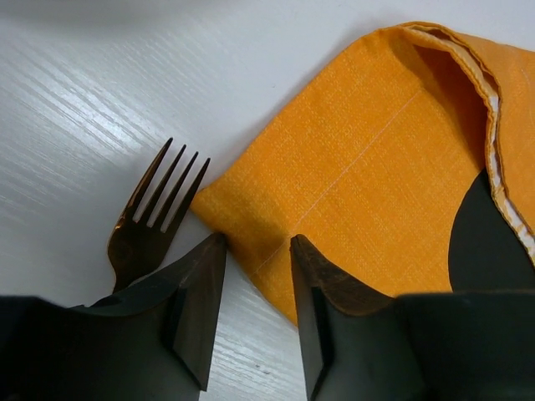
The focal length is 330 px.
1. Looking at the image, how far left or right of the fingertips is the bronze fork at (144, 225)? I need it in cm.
4.7cm to the left
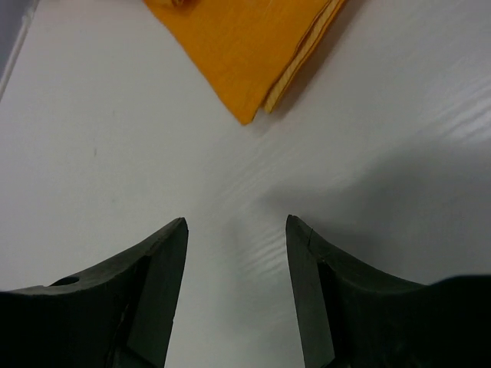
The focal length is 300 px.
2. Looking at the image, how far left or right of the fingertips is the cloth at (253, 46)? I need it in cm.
0.9cm to the right
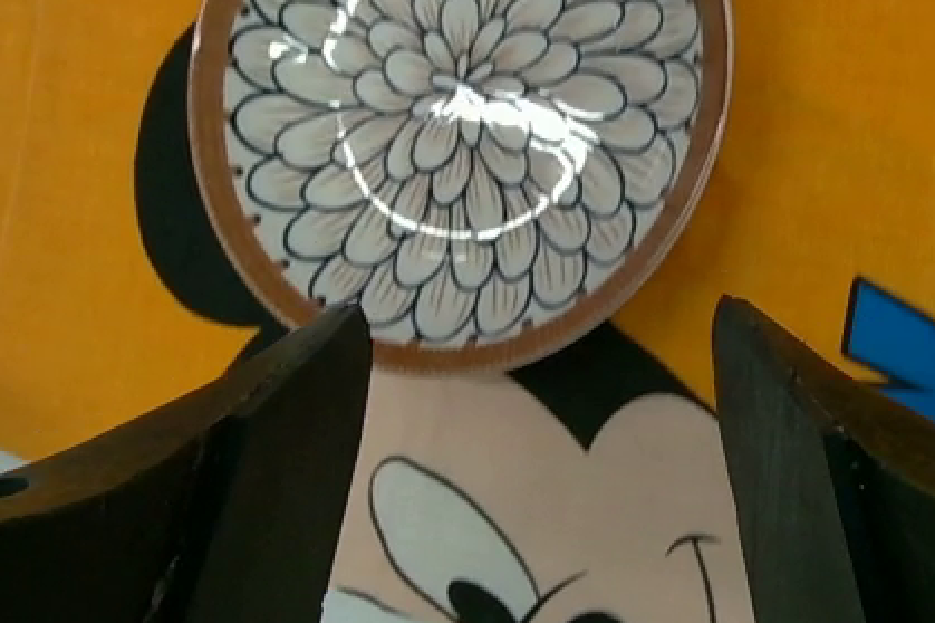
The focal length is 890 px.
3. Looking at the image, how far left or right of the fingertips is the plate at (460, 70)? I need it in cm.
3.4cm to the left
